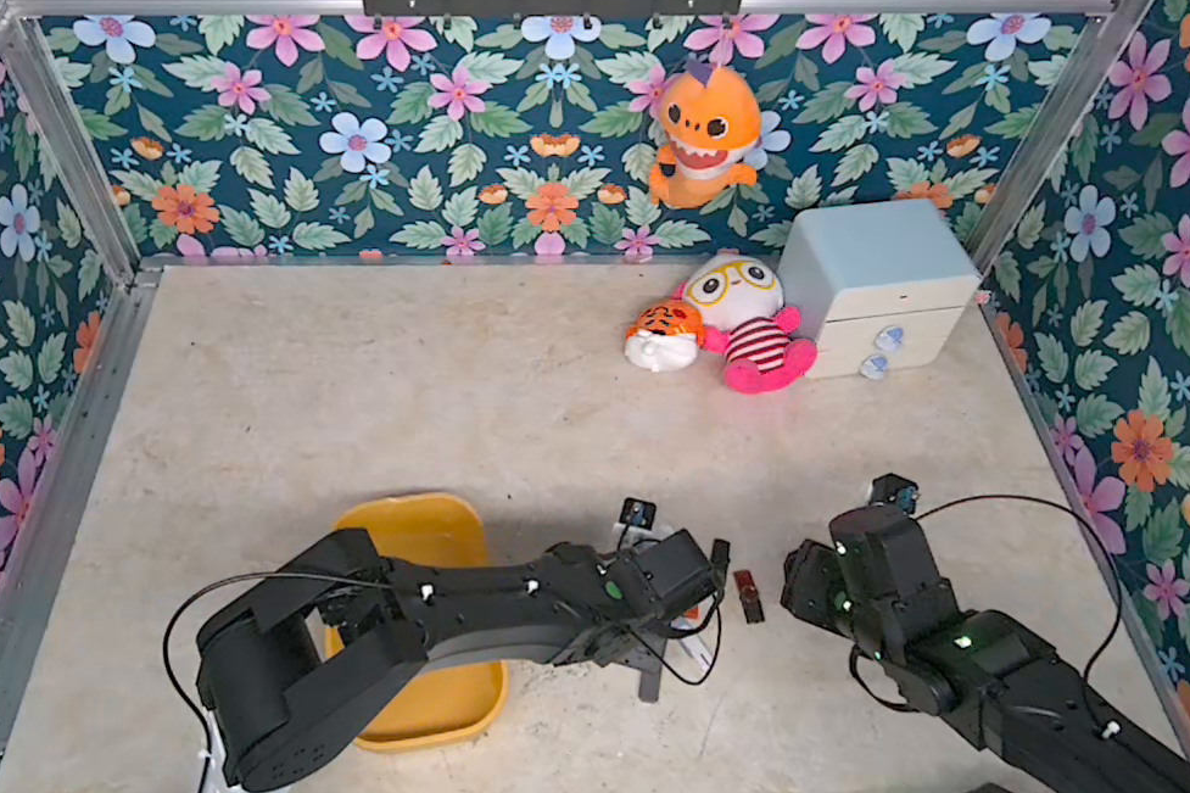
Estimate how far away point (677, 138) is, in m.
1.020
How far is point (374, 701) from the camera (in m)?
0.480
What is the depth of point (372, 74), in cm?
104.8
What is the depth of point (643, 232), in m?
1.236
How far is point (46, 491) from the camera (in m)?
1.066
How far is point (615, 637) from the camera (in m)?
0.646
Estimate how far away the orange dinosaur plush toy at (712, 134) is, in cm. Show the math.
Edges: (664, 134), (760, 134)
Physical size ≈ 10.5 cm
Apparent size = 760 − 664 = 96 px
Focal length ≈ 890 px
Distance from the camera = focal length × physical size / apparent size = 890 × 10.5 / 96 = 97.3 cm
